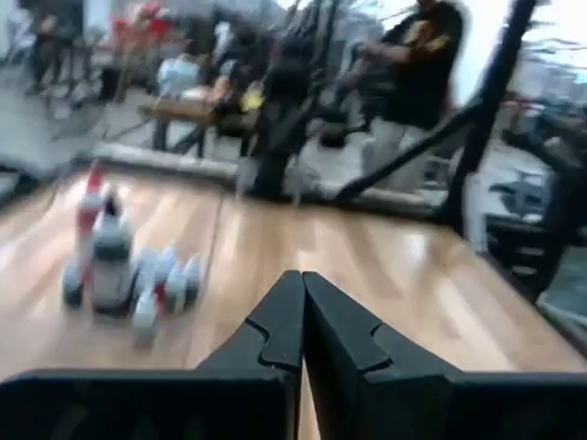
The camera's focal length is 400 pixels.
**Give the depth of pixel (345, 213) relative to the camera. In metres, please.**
Approximately 0.759 metres.

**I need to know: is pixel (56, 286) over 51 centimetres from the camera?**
no

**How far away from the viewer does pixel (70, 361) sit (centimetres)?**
Depth: 29.8 centimetres.

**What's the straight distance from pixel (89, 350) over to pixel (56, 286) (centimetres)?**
Just about 10.3 centimetres.

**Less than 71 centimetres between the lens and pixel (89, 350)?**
yes

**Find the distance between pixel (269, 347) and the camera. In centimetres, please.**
Looks like 6.3 centimetres.

